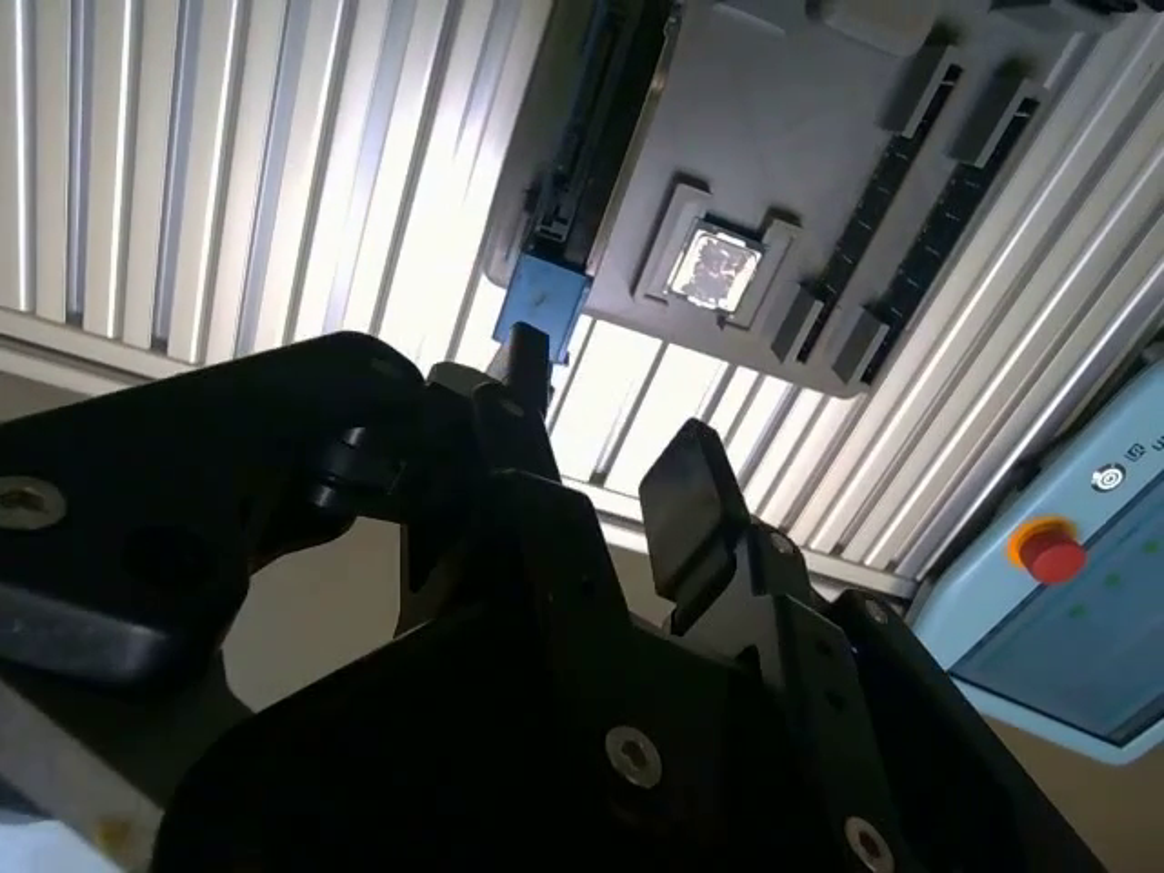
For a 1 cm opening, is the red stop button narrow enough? no
